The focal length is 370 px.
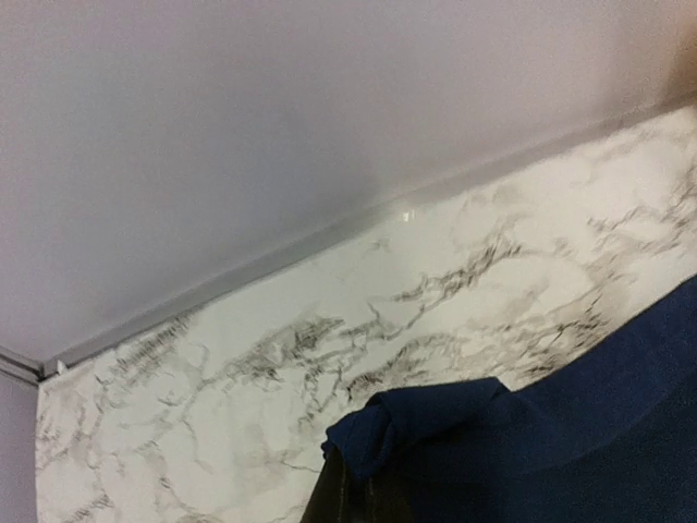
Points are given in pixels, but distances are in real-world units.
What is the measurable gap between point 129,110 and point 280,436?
23.9 centimetres

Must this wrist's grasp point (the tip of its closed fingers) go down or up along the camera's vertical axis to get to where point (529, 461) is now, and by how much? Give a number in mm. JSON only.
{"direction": "down", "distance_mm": 62}

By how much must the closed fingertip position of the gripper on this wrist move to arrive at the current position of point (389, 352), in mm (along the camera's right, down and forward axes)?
(22, 3, 150)

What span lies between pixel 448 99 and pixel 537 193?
10.3 centimetres

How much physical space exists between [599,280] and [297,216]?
238 millimetres

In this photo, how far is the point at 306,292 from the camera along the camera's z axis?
0.946 ft

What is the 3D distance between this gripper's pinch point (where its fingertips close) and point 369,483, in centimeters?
2.3

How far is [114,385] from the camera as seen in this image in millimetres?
306

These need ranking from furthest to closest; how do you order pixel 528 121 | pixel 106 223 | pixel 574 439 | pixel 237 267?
pixel 237 267
pixel 528 121
pixel 106 223
pixel 574 439

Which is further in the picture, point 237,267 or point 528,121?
point 237,267

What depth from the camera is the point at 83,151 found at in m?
0.194

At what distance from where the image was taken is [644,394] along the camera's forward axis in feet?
0.587

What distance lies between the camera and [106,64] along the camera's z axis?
0.157m

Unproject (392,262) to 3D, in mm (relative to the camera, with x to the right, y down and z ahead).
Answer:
(28, -5, 278)

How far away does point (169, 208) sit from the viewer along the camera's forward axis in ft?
0.842

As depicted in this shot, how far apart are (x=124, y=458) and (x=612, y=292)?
421 mm

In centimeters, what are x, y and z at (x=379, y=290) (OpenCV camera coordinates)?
(1.8, 1.6, 26.9)

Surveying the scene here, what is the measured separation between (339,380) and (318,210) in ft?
0.455

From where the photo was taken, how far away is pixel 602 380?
19.6 centimetres

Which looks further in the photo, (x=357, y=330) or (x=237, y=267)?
(x=237, y=267)

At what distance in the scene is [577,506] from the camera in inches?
6.17

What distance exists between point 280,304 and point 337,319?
5.3 centimetres

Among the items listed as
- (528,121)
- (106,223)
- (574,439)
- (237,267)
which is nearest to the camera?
(574,439)

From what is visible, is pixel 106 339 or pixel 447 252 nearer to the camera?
pixel 447 252

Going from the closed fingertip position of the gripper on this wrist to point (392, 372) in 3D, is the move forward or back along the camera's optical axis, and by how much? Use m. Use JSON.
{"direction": "forward", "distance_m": 0.143}

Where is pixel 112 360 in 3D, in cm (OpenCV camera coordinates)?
(-25.7, 9.6, 32.3)

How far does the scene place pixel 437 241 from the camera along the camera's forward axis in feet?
0.899
